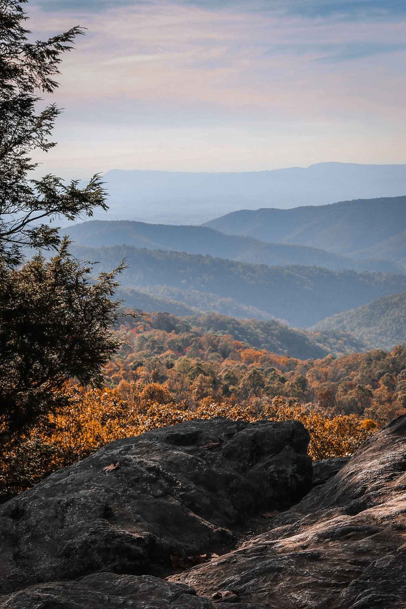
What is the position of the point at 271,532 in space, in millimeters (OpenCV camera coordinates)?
(1165, 3842, 8062)

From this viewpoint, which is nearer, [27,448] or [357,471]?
[357,471]

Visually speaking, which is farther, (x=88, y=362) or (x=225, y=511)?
(x=88, y=362)

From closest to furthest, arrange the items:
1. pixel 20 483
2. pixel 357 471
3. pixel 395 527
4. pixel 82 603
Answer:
1. pixel 82 603
2. pixel 395 527
3. pixel 357 471
4. pixel 20 483

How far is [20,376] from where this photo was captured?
1361cm

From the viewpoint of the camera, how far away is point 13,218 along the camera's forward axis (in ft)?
45.8

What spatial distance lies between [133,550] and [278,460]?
4830mm

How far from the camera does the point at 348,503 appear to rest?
25.7ft

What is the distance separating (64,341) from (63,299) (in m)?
1.21

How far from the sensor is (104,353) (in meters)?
14.2

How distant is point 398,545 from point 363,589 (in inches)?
40.3

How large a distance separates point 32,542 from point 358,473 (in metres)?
5.81

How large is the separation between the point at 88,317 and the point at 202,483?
246 inches

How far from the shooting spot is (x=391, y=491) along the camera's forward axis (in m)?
7.41

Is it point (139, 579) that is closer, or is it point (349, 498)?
point (139, 579)

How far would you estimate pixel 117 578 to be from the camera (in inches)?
228

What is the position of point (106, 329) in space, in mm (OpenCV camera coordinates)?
(-2960, 775, 14688)

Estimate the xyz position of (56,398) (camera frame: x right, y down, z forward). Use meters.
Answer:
(-4.46, 2.85, 14.53)

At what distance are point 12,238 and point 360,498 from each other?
11.5 meters

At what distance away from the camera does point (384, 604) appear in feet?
14.2

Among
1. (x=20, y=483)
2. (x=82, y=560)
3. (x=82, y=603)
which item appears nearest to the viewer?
(x=82, y=603)

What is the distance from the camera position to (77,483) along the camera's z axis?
31.1 feet

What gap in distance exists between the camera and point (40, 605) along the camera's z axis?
467 cm
